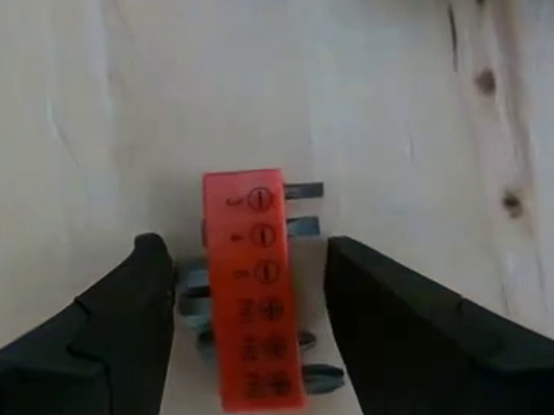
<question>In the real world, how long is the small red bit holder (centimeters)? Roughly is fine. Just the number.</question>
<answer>5</answer>
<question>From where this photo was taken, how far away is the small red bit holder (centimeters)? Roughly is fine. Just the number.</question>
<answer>9</answer>
